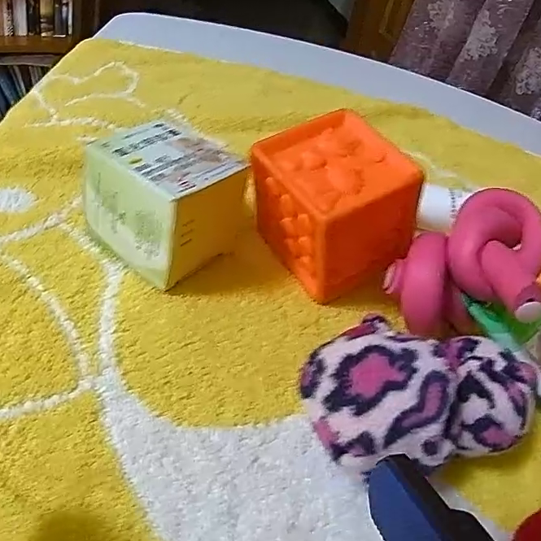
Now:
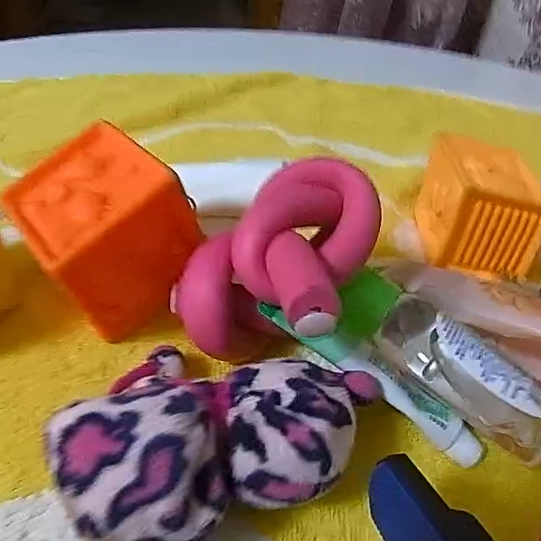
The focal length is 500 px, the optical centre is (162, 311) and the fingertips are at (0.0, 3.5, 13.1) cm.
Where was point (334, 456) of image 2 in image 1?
[527, 417]
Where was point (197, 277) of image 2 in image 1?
[419, 262]
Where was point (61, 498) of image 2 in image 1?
[318, 422]
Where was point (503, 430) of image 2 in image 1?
out of view
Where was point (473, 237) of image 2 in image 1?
out of view
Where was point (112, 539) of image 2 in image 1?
[381, 457]
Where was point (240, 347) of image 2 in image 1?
[436, 327]
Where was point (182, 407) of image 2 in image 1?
[442, 354]
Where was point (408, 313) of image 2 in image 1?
out of view
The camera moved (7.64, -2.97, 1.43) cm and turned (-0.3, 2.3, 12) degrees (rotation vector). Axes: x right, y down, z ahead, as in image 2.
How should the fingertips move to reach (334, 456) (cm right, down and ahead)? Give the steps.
In image 1: (527, 417)
Lens distortion: too large to triangulate
Estimated depth ≈ 12.3 cm
Right of the camera ≈ 4.5 cm
Down from the camera ≈ 3.8 cm
Offset = (right, down, depth) − fingertips = (4.5, 3.8, 12.3) − (0.0, 3.5, 13.1) = (4.5, 0.3, -0.8) cm
Would closing now pinch that exact spot? maybe
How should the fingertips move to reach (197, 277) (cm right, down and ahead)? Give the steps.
In image 1: (419, 262)
Lens distortion: too large to triangulate
Estimated depth ≈ 16.4 cm
Right of the camera = (x − centre x) × depth / focal length = (197 − 162) × 16.4 / 500 = 1.1 cm
Down from the camera = (y − centre y) × depth / focal length = (277 − 311) × 16.4 / 500 = -1.1 cm
Offset = (right, down, depth) − fingertips = (1.1, -1.1, 16.4) − (0.0, 3.5, 13.1) = (1.1, -4.6, 3.3) cm
Would closing now pinch that exact spot? no
